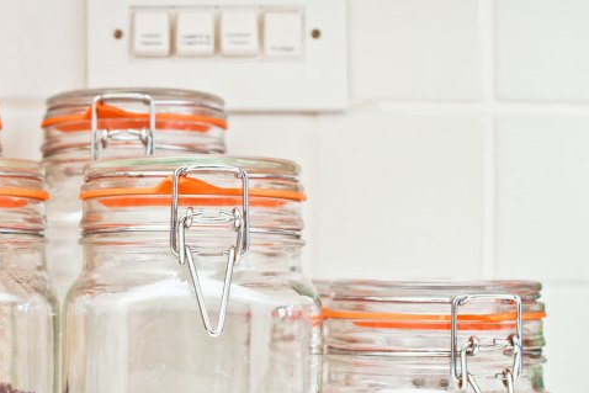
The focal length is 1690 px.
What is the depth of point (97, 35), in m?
0.89
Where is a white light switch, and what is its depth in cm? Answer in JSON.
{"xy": [238, 33], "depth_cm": 89.1}
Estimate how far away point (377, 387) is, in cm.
75.6
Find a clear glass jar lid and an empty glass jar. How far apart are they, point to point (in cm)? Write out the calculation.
Clear glass jar lid: at (426, 314), depth ~ 75.0 cm
Empty glass jar: at (194, 349), depth ~ 74.2 cm
Gap across the image ~ 10.4 cm
Depth gap = 75.0 - 74.2 = 0.8 cm
Distance = sqrt(gap across the image**2 + depth gap**2) = sqrt(10.4**2 + 0.8**2) = 10.4 cm
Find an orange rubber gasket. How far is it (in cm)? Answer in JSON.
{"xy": [433, 319], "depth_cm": 74.9}
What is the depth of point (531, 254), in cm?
91.1
